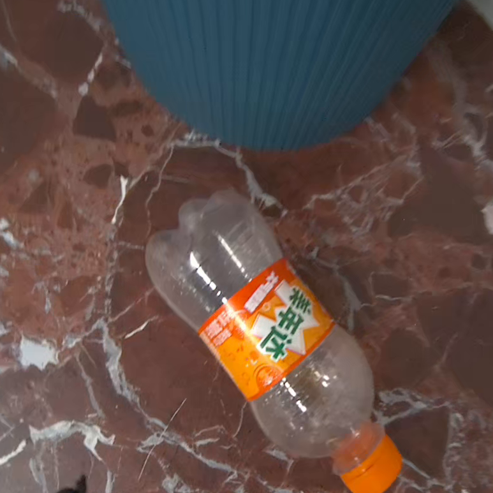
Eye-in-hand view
Q: Please say whether the orange label is too wide for gripper fingers that open to 2.4 cm.
A: Yes.
Q: Would a 10 cm gap between the fingers be wide enough for the white bottle?
A: Yes.
Q: From the white bottle at <222, 274>, in which camera directions and by how much does the orange label at <273, 322> lie? Left/right, up/down, forward/back please. (Unit: centimeters)
A: Right 2.3 cm / down 2.0 cm / back 0.3 cm.
